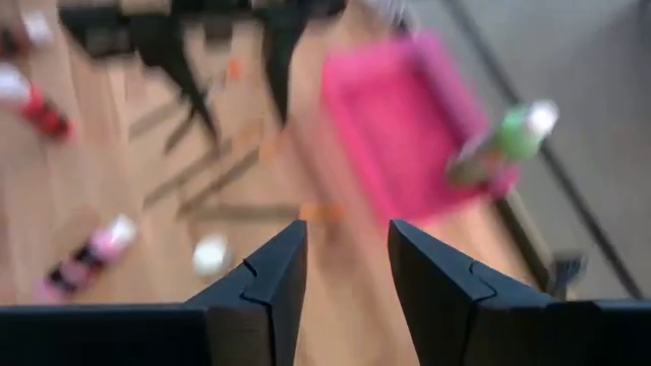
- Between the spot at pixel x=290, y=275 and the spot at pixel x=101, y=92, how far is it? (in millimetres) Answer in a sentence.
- The distance separating the spot at pixel x=101, y=92 and the spot at pixel x=290, y=275 is roughly 487 mm.
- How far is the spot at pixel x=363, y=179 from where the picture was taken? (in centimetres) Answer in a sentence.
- The distance from the camera to the spot at pixel x=363, y=179 is 44.5 cm.
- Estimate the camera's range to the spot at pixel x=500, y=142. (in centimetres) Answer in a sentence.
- The range from the camera to the spot at pixel x=500, y=142 is 36.7 cm.
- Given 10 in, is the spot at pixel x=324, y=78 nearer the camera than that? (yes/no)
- no
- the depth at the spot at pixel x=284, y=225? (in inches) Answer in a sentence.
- Relative to the camera, the spot at pixel x=284, y=225 sits at a depth of 16.5 in.
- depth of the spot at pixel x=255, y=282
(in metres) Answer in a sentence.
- The distance between the lens and the spot at pixel x=255, y=282 is 0.066 m.
